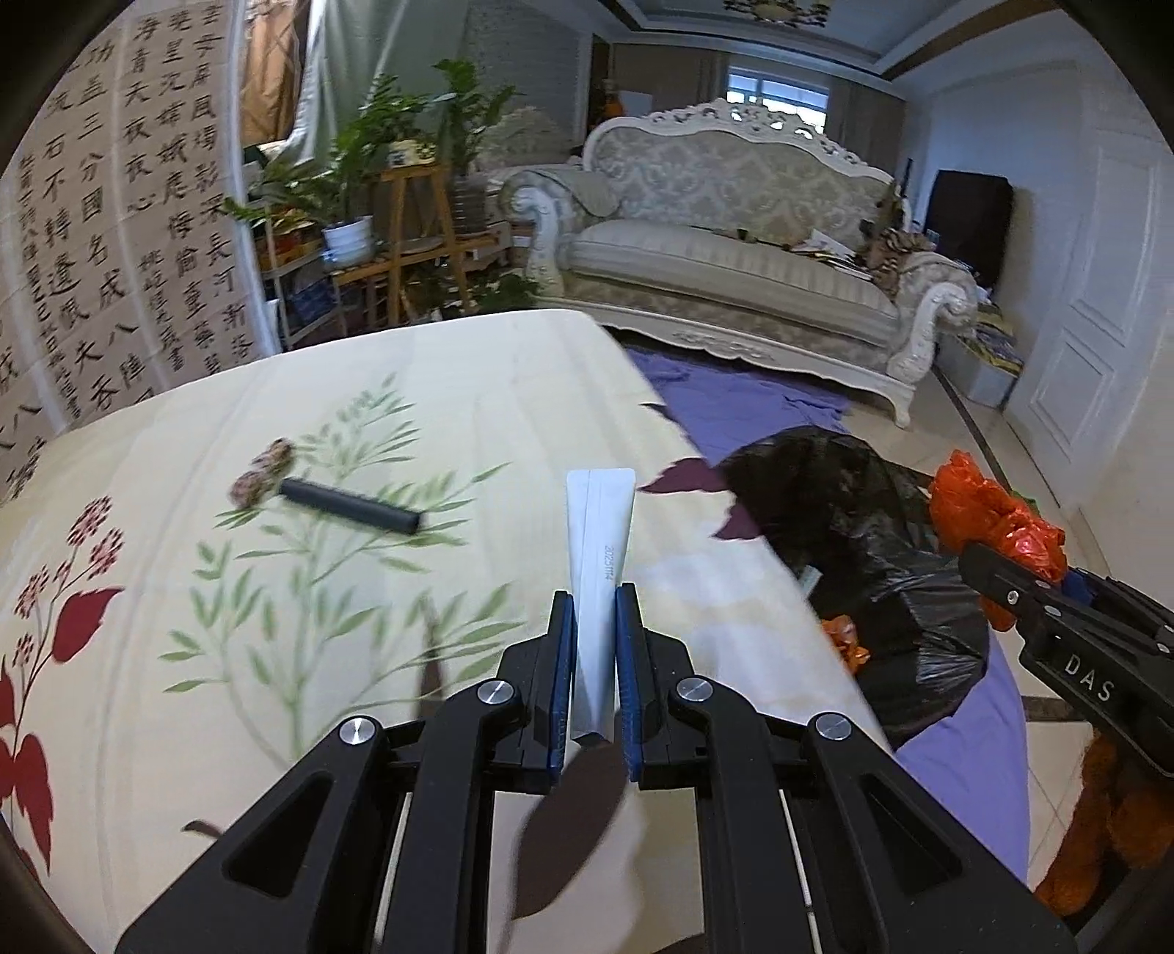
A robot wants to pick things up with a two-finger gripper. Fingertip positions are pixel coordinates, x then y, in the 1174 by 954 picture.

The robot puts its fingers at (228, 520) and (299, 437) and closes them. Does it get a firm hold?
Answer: Yes

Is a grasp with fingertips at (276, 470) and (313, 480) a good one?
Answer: No

